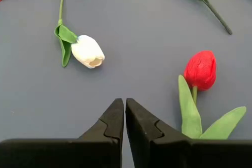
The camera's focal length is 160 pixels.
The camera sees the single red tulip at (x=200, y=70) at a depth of 6.6 inches.
